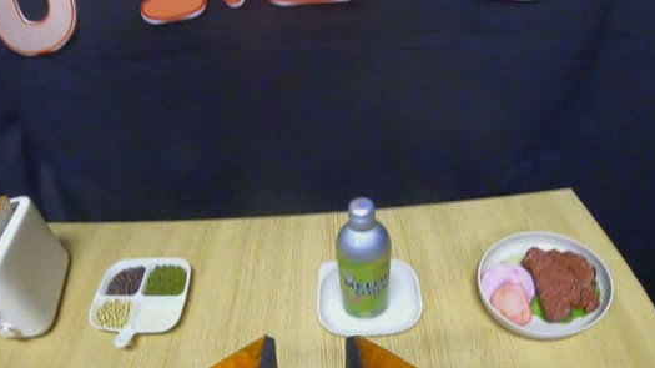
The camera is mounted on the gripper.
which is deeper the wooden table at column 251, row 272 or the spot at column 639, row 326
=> the wooden table at column 251, row 272
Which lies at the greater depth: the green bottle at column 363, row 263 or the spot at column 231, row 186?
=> the spot at column 231, row 186
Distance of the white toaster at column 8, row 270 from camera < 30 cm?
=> nope
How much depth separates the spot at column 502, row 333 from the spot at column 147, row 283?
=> 12.9 cm
